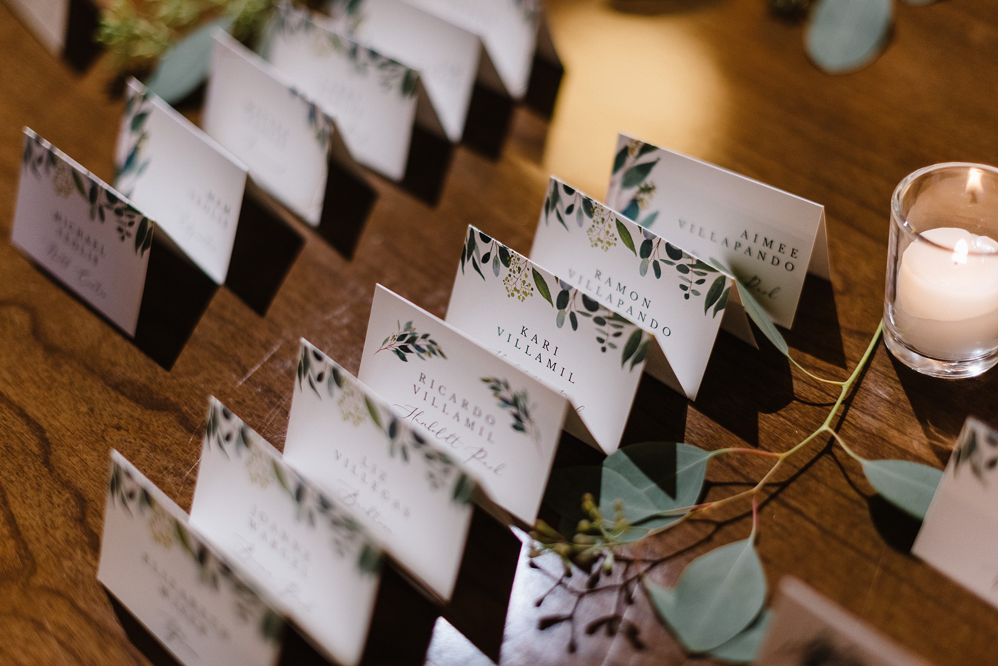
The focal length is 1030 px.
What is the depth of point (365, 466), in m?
0.368
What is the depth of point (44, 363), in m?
0.456
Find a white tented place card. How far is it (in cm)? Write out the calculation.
Position in the image: (380, 470)
Edges: (298, 354), (460, 563)
Apparent span = √((460 − 298)² + (563 − 354)²) = 264 px
Actual span ≈ 9.3 cm
Distance = focal length × actual span / apparent span = 1030 × 9.3 / 264 = 36.3 cm
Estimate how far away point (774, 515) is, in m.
0.384
